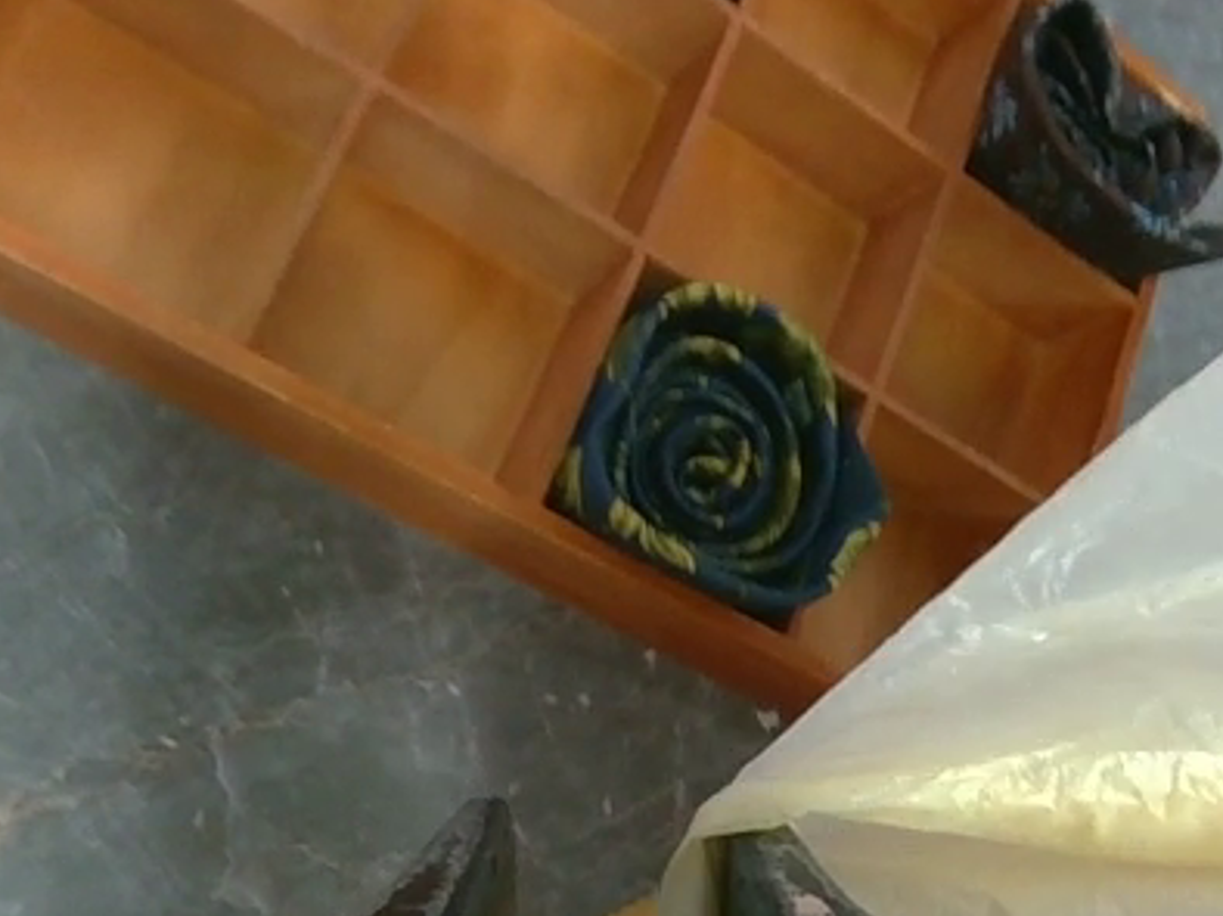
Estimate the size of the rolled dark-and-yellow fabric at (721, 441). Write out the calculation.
True size ≈ 8.7 cm
Endpoints: (596, 376), (880, 523)
Size in the image = √((880 - 596)² + (523 - 376)²) = 320 px
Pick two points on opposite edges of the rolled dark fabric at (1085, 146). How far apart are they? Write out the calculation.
True size ≈ 9.0 cm
Endpoints: (1001, 55), (1195, 265)
Size in the image = √((1195 - 1001)² + (265 - 55)²) = 286 px
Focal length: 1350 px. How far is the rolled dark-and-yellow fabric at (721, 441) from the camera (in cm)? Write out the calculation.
Depth = focal length · true size / size in the image = 1350 · 8.7 / 320 = 36.7 cm
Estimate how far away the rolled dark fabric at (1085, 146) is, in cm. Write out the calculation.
Depth = focal length · true size / size in the image = 1350 · 9.0 / 286 = 42.5 cm
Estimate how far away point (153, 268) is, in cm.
35.2
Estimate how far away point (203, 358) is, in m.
0.318
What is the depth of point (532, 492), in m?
0.352
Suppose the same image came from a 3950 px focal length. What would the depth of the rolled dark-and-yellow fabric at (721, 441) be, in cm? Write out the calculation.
Depth = focal length · true size / size in the image = 3950 · 8.7 / 320 = 107.4 cm
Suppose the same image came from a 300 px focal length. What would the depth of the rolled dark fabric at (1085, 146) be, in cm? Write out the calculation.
Depth = focal length · true size / size in the image = 300 · 9.0 / 286 = 9.4 cm
